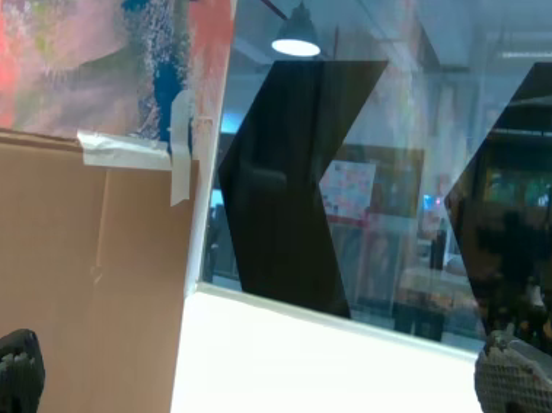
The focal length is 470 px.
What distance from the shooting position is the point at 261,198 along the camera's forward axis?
0.85 meters

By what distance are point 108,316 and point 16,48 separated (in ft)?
1.29

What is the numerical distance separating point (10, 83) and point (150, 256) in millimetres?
346

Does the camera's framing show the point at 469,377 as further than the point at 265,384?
No

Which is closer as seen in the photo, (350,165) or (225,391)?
(350,165)

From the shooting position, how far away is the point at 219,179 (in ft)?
2.90

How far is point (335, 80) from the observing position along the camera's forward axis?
0.78 m

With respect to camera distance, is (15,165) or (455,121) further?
(455,121)

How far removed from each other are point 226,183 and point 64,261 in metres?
0.34

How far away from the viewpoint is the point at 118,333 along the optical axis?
730 mm

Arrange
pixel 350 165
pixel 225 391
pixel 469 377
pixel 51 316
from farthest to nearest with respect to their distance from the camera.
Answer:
pixel 225 391
pixel 350 165
pixel 469 377
pixel 51 316

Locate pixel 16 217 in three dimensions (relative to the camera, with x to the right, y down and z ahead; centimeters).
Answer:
(-30.8, 1.3, 54.7)

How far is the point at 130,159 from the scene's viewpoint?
27.46 inches

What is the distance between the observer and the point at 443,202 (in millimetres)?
711

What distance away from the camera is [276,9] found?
832 mm

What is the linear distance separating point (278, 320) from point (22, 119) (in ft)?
1.65

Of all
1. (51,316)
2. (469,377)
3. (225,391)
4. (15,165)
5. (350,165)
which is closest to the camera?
(15,165)

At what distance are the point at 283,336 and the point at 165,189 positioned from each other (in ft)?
1.04

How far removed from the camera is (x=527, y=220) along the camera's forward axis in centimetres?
66.4

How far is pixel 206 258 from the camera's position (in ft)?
2.93

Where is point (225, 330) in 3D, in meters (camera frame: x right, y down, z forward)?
(-0.093, 0.223, 0.853)

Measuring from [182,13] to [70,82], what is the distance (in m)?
0.25

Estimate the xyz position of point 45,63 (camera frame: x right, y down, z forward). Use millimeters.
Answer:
(-281, -175, 557)
